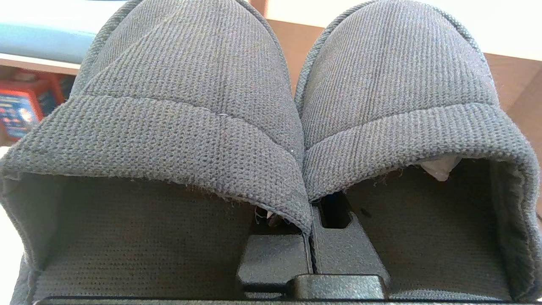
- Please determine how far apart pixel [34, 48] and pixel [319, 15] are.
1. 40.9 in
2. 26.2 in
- 2. 26.2 in
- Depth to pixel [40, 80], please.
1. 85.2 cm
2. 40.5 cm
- 1. 85.2 cm
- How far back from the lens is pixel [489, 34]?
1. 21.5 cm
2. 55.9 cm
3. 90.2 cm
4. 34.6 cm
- 2. 55.9 cm
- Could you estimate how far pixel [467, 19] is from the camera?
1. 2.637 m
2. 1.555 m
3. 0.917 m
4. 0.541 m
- 4. 0.541 m
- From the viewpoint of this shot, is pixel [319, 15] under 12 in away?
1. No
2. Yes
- 1. No
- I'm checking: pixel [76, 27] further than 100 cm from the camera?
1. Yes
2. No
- 2. No
